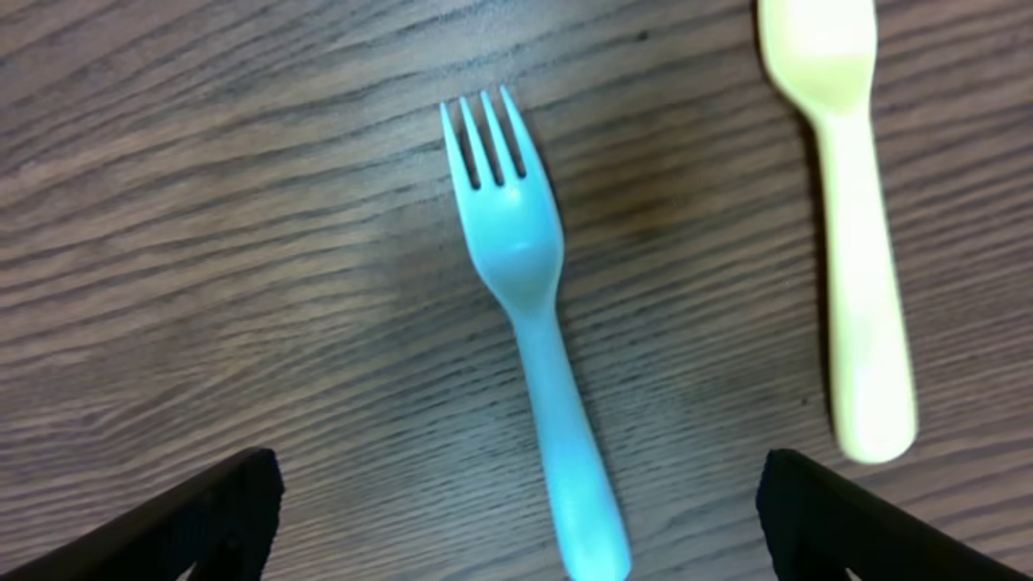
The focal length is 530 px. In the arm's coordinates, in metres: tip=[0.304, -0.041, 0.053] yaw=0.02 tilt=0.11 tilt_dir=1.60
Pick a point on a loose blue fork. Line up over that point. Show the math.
Loose blue fork: pixel (533, 323)
Spot straight below the gripper: (513, 342)
Offset right in the image ≈ 0.006 m
Offset up in the image ≈ 0.011 m
Image right, in the arm's axes = (cos(yaw), sin(yaw)) = (cos(0.02), sin(0.02)) = (1.000, 0.020)
Image up, in the arm's axes = (-sin(yaw), cos(yaw)) = (-0.020, 1.000)
Move = offset right × image right + offset up × image up = 0.006 × (1.000, 0.020) + 0.011 × (-0.020, 1.000) = (0.006, 0.011) m
Goal = tip + move = (0.304, -0.041) + (0.006, 0.011) = (0.310, -0.030) m
Distance to move = √(0.006² + 0.011²) = 0.013 m
Lined up to begin with (within 0.02 m)? 0.013 < 0.02, so yes
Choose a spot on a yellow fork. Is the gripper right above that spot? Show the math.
Yellow fork: pixel (856, 244)
Spot straight below the gripper: (513, 342)
Offset right in the image ≈ 0.087 m
Offset up in the image ≈ 0.033 m
Image right, in the arm's axes = (cos(yaw), sin(yaw)) = (cos(0.02), sin(0.02)) = (1.000, 0.020)
Image up, in the arm's axes = (-sin(yaw), cos(yaw)) = (-0.020, 1.000)
Move = offset right × image right + offset up × image up = 0.087 × (1.000, 0.020) + 0.033 × (-0.020, 1.000) = (0.086, 0.035) m
Goal = tip + move = (0.304, -0.041) + (0.086, 0.035) = (0.390, -0.006) m
Distance to move = √(0.086² + 0.035²) = 0.093 m
Lined up (within 0.02 m)? 0.093 ≥ 0.02, so no
